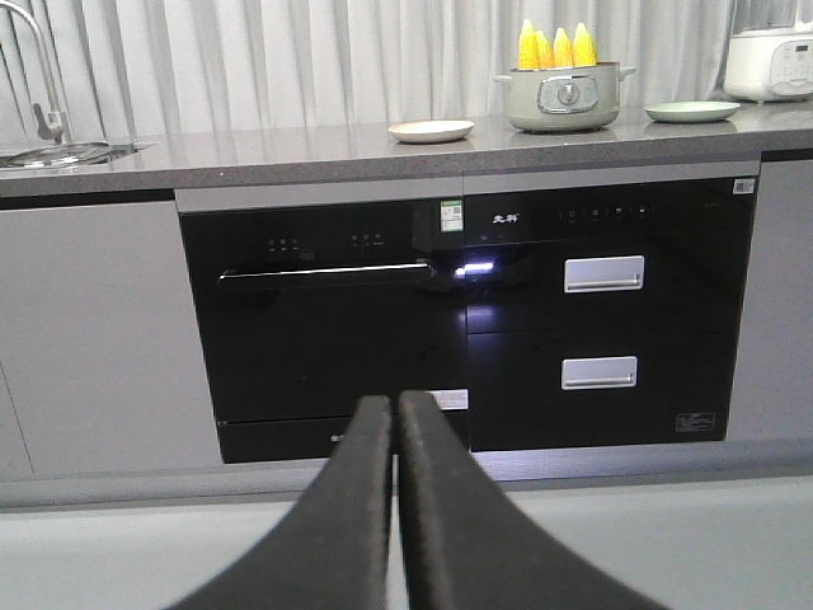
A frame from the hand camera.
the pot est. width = 12 centimetres
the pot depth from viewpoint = 131 centimetres
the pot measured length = 24 centimetres
